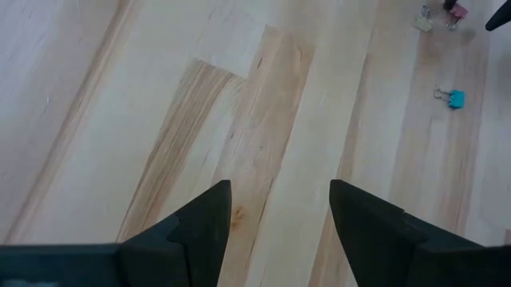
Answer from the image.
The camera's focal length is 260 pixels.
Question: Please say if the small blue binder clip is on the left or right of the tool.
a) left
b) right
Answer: b)

